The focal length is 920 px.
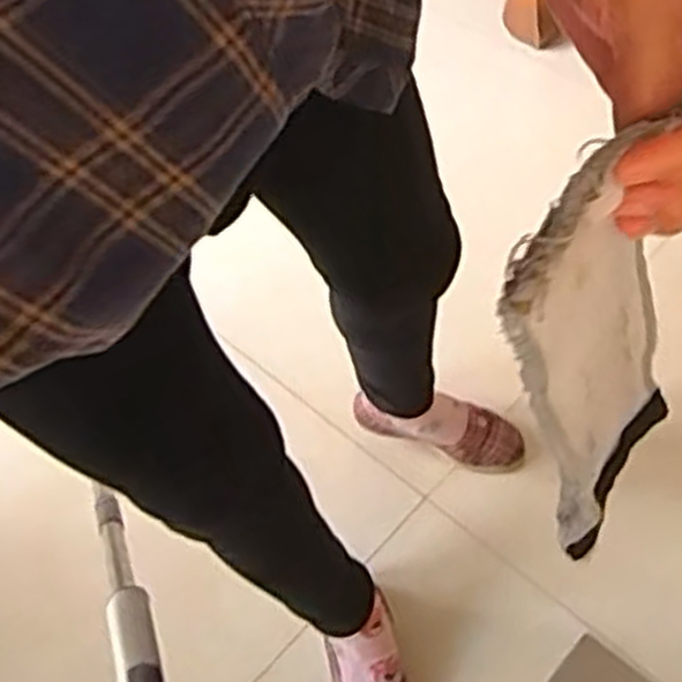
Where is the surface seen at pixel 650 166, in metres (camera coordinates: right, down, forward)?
(0.095, -0.054, 0.269)

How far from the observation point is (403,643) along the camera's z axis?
121.0 centimetres

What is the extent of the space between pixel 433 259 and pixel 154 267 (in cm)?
60.9

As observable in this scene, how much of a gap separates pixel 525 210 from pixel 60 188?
5.575ft

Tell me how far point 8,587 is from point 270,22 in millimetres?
1339

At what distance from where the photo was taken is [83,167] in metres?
0.23

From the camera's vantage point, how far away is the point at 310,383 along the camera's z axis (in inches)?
54.48

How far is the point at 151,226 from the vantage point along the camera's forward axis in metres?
0.26

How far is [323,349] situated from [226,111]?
1.16 meters

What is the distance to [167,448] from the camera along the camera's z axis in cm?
73.2

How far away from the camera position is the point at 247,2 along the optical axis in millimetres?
228

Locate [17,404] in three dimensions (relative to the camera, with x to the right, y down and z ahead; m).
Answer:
(-0.209, 0.041, 0.655)

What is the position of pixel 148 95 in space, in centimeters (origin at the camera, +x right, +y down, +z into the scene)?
(-4.4, -5.9, 22.8)

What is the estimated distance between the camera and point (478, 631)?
1180 millimetres

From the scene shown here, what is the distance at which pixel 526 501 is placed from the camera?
49.47 inches

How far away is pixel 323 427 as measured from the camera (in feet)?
4.49
